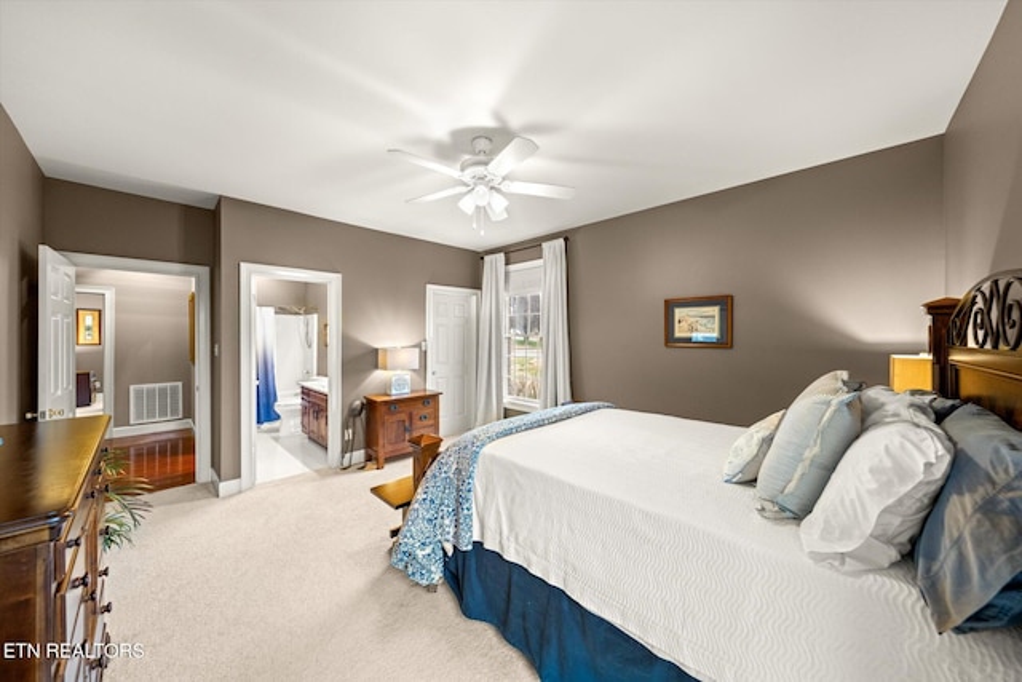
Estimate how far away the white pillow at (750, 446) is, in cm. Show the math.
Endpoints: (784, 409), (724, 481)
Real size ≈ 38.7 cm
Size in pixels = √((784 − 724)² + (481 − 409)²) = 94 px
Focal length ≈ 380 px
Distance from the camera = focal length × real size / size in pixels = 380 × 38.7 / 94 = 156.4 cm
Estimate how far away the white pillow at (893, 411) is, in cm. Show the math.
Endpoints: (861, 415), (933, 411)
Real size ≈ 25.2 cm
Size in pixels = √((933 − 861)² + (415 − 411)²) = 72 px
Distance from the camera = focal length × real size / size in pixels = 380 × 25.2 / 72 = 133.0 cm
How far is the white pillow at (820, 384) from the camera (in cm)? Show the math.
Endpoints: (792, 402), (846, 389)
Real size ≈ 24.7 cm
Size in pixels = √((846 − 792)² + (402 − 389)²) = 56 px
Distance from the camera = focal length × real size / size in pixels = 380 × 24.7 / 56 = 167.6 cm
